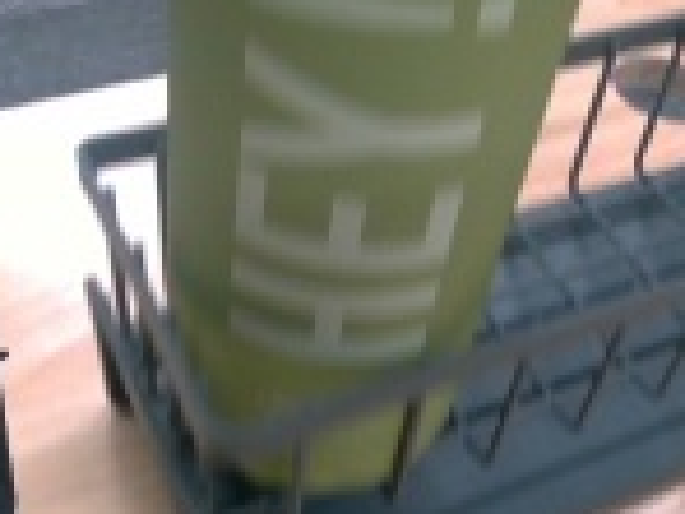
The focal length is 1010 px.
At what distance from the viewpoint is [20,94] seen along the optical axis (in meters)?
1.462

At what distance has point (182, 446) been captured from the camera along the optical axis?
238 millimetres

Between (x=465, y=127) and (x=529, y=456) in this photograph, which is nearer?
(x=465, y=127)

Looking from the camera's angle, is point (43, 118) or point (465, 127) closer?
point (465, 127)

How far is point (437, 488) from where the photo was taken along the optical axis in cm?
27.2

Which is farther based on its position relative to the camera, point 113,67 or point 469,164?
point 113,67

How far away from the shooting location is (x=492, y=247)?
0.632 feet

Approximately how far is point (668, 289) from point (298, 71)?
124mm

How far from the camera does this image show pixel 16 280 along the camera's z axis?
340mm

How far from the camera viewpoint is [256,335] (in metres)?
0.193

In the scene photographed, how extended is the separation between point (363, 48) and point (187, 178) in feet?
0.169

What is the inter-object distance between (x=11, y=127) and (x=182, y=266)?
22.4 centimetres

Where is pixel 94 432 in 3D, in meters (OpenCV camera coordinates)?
(-0.073, 0.052, 0.298)

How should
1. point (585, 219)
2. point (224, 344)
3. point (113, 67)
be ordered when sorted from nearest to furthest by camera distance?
point (224, 344), point (585, 219), point (113, 67)

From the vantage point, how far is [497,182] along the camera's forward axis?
0.575ft

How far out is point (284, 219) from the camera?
0.171 m

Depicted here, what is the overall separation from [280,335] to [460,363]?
38 mm

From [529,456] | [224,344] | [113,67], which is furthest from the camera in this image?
[113,67]

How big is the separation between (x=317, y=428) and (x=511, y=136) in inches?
2.62

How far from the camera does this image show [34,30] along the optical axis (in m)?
1.579

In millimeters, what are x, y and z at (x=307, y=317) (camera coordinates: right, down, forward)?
(-6, 11, 185)

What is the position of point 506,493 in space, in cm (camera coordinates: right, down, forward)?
(4.6, 6.6, 27.5)

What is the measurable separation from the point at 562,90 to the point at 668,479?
203mm
